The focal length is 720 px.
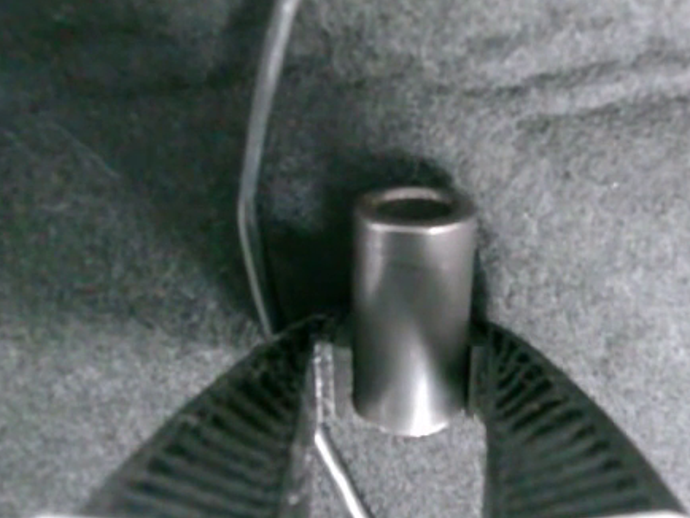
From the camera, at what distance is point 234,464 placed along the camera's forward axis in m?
0.094

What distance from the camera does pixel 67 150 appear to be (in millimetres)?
148

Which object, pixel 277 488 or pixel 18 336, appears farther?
pixel 18 336

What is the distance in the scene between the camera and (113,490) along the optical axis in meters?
0.089

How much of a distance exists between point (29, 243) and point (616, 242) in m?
0.122

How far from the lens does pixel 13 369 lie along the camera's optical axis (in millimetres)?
169

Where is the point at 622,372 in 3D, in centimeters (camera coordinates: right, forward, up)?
(6.1, 15.7, -2.5)

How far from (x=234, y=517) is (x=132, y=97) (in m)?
0.088

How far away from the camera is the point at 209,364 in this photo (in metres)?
0.164

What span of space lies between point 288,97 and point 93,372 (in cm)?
7.6

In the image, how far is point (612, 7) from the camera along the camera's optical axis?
12.9cm

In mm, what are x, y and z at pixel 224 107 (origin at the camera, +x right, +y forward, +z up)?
(-23, 141, 30)

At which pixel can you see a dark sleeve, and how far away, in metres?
[410,301], 0.120 metres

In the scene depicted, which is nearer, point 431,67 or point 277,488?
point 277,488

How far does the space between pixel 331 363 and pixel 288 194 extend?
1.53 inches

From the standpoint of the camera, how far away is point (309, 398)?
4.48 inches

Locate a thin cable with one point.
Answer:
(274, 78)

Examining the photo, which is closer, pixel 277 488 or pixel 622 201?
pixel 277 488

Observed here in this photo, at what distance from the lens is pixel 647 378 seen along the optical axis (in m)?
0.157
